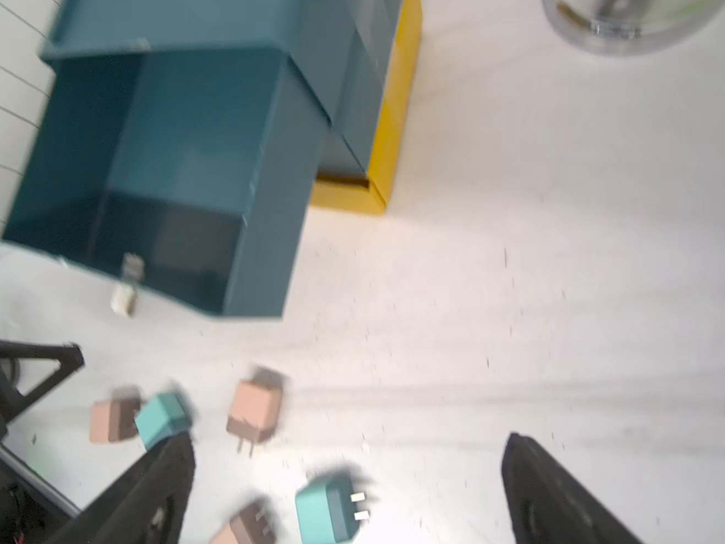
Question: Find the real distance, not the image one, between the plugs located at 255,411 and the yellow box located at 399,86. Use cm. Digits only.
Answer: 32

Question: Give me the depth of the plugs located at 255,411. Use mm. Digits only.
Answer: 349

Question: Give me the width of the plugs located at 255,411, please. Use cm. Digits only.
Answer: 5

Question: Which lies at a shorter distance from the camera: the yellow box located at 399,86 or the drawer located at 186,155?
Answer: drawer

